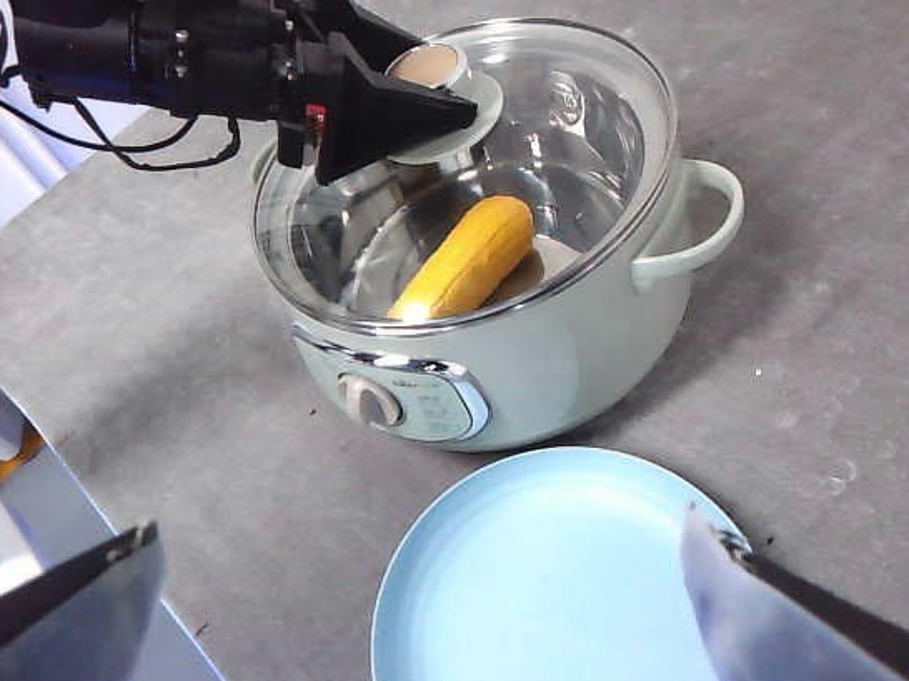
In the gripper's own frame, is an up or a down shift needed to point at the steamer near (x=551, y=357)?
down
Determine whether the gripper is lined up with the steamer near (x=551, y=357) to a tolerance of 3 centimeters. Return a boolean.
false
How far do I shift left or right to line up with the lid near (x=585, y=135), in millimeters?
right by 96 millimeters
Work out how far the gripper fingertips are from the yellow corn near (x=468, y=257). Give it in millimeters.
329 millimeters
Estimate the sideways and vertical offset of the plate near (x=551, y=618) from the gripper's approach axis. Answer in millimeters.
right by 65 millimeters, down by 179 millimeters
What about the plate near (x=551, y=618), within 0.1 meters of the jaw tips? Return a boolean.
false
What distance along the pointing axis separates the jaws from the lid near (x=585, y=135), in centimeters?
37.3 centimeters
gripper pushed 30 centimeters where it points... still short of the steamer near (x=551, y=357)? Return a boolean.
false
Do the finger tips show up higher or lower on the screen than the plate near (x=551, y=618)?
higher
